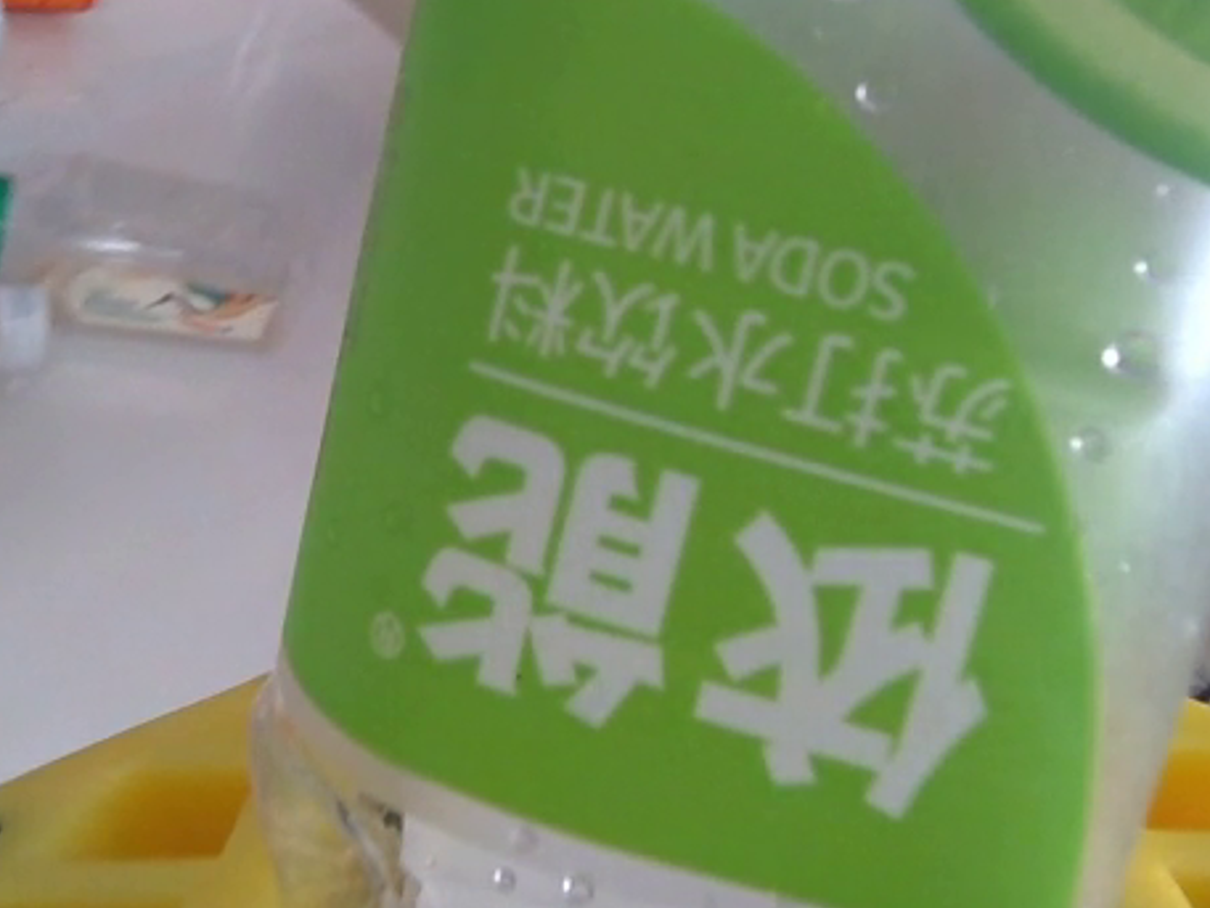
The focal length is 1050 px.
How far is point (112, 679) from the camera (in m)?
0.339
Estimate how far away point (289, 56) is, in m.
0.647
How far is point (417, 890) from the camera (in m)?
0.054
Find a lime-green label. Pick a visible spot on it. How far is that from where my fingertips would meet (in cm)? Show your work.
Where the fingertips would meet: pixel (678, 700), depth ≈ 9.4 cm
Lime-green label: pixel (692, 567), depth ≈ 5.2 cm
Ahead = object depth − fingertip depth = 5.2 − 9.4 = -4.2 cm
Right of the fingertips ≈ 0.0 cm
Down from the fingertips ≈ -2.2 cm
Total distance = √(ahead² + right² + down²) = √((-4.2)² + 0.0² + (-2.2)²) = 4.7 cm
